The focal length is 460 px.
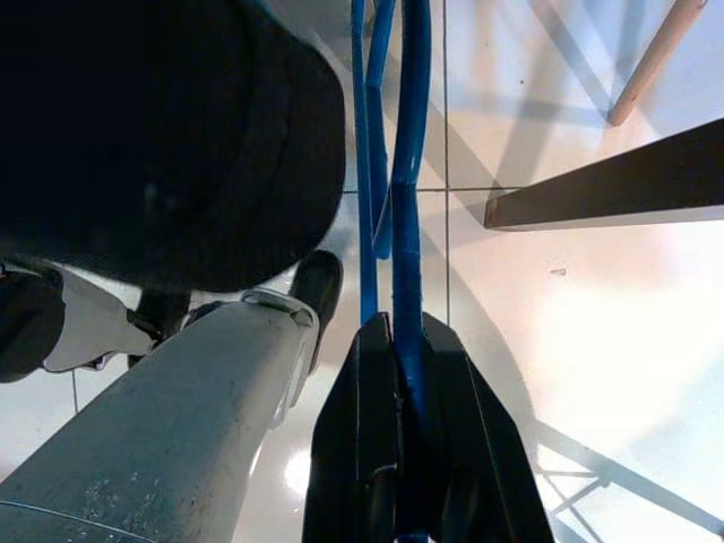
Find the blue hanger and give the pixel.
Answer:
[405, 170]

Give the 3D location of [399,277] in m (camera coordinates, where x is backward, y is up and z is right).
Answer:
(-0.089, -0.002, 0.007)

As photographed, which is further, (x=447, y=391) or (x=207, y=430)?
(x=207, y=430)

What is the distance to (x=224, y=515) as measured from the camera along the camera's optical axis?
0.495ft

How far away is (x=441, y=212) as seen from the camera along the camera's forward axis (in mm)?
643

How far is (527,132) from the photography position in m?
0.62

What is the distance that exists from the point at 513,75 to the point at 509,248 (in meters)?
0.24

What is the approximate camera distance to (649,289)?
0.65 metres

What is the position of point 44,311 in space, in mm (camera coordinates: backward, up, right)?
(-344, -34, -245)

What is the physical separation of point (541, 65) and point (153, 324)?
625mm

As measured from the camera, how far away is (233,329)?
0.26 meters

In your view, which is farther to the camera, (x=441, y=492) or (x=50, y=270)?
(x=50, y=270)

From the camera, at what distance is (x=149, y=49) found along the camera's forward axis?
8.0 centimetres

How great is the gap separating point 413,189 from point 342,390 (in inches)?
1.67

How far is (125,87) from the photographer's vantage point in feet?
0.25

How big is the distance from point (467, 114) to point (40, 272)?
52.9cm

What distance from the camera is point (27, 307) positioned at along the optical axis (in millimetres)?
326

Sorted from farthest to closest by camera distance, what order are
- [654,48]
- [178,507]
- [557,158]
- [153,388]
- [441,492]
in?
[557,158]
[654,48]
[153,388]
[178,507]
[441,492]
